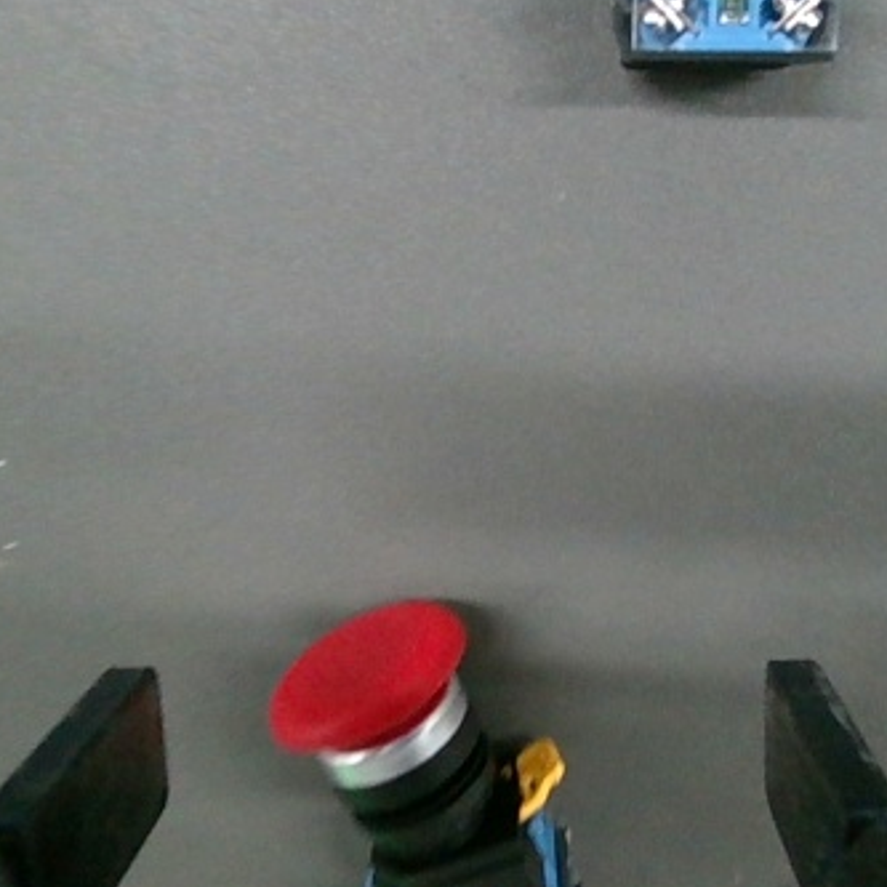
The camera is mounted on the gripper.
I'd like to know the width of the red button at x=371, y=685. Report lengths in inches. Roughly 1.5 in.
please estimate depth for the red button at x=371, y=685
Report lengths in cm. 18.8 cm.
